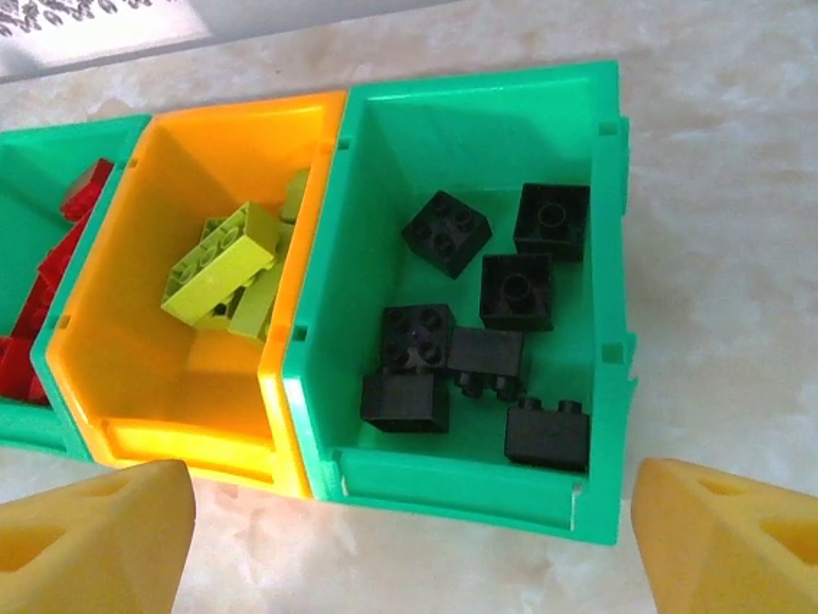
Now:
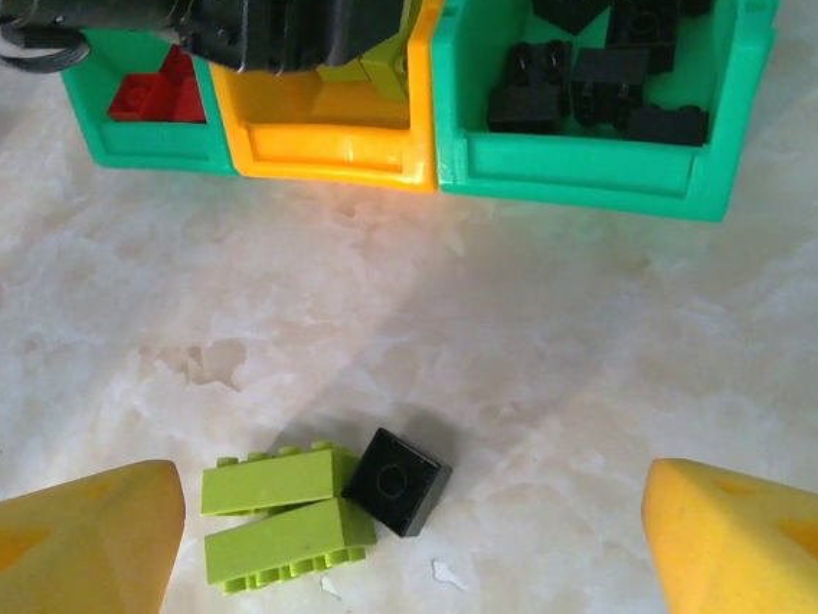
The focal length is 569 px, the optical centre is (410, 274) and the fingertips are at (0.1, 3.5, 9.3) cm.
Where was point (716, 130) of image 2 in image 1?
[592, 464]
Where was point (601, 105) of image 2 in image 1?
[481, 390]
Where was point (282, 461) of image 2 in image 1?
out of view
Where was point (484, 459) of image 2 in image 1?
out of view
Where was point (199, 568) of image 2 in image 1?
out of view
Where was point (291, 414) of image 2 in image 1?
out of view
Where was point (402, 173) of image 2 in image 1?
[274, 484]
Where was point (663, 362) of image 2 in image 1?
out of view
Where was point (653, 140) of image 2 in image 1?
[534, 460]
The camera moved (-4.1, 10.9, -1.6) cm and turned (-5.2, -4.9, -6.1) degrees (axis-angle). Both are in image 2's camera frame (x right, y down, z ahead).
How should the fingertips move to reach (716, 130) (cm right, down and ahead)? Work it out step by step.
Match in image 1: (592, 464)
Lens distortion: small
Without the rotation = (592, 464) rotated by (5.2, 4.9, 6.1) degrees = (622, 434)
Parallax in y = 434 - 130 = 304 px
Pixels from centre = 434 - 274 = 160 px
Depth = (focal length * move down - pixels from centre * move ahead) / parallax = (569 * 10.9 - 160 * (-1.6)) / 304 = (6202.1 - (-256)) / 304 = 6458.1 / 304 = 21.2 cm
Right of the camera = (x - centre x) * depth / focal length = (716 - 410) * 21.2 / 569 = 11.4 cm
Down from the camera = (y - centre y) * depth / focal length = (130 - 274) * 21.2 / 569 = -5.4 cm
Offset = (right, down, depth) - fingertips = (11.4, -5.4, 21.2) - (0.1, 3.5, 9.3) = (11.3, -8.9, 11.9) cm
Between the fingers? no
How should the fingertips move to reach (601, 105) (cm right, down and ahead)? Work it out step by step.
Match in image 1: (481, 390)
Lens distortion: small
Without the rotation = (481, 390) rotated by (5.2, 4.9, 6.1) degrees = (520, 348)
Parallax in y = 348 - 105 = 243 px
Pixels from centre = 348 - 274 = 74 px
Depth = (focal length * move down - pixels from centre * move ahead) / parallax = (569 * 10.9 - 74 * (-1.6)) / 243 = (6202.1 - (-118.4)) / 243 = 6320.5 / 243 = 26.0 cm
Right of the camera = (x - centre x) * depth / focal length = (601 - 410) * 26.0 / 569 = 8.7 cm
Down from the camera = (y - centre y) * depth / focal length = (105 - 274) * 26.0 / 569 = -7.7 cm
Offset = (right, down, depth) - fingertips = (8.7, -7.7, 26.0) - (0.1, 3.5, 9.3) = (8.6, -11.2, 16.7) cm
Between the fingers? no
